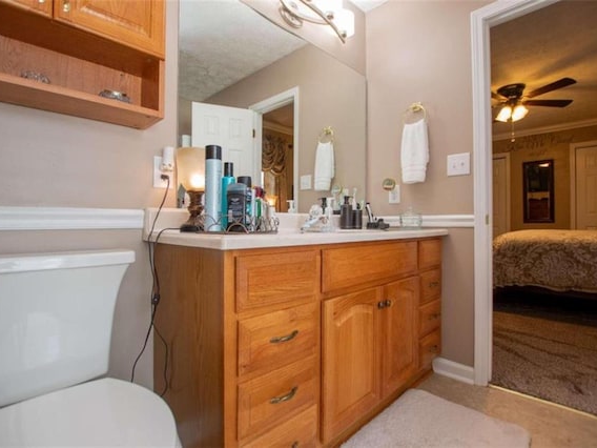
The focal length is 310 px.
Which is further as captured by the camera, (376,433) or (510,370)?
(510,370)

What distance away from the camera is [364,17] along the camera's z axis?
7.55 ft

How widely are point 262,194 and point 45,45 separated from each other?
889mm

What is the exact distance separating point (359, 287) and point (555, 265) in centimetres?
274

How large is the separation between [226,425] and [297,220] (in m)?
1.15

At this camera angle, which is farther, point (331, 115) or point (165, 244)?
point (331, 115)

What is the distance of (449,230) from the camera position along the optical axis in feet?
6.18

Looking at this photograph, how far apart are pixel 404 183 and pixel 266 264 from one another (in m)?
1.46

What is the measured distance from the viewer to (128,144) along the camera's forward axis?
1182 mm

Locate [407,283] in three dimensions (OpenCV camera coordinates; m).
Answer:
(0.53, 0.29, 1.54)

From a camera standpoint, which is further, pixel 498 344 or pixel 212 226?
pixel 498 344

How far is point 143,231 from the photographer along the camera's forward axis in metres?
1.21

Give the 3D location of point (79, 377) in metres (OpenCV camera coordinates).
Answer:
(-0.67, 0.47, 0.92)

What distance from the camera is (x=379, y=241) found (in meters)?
1.38

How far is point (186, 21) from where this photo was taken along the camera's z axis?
52.5 inches

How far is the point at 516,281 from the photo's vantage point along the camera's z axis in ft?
10.3

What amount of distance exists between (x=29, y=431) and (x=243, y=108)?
4.71 feet

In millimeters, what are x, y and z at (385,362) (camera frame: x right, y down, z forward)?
(378, 607, 1373)

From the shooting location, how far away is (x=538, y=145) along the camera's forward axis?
536cm

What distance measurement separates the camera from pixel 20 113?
967mm

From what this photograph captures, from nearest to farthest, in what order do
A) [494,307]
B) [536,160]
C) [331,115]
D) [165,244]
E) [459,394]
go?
[165,244] < [459,394] < [331,115] < [494,307] < [536,160]

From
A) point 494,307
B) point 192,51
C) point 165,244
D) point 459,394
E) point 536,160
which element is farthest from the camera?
point 536,160

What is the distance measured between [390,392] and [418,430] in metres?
0.17
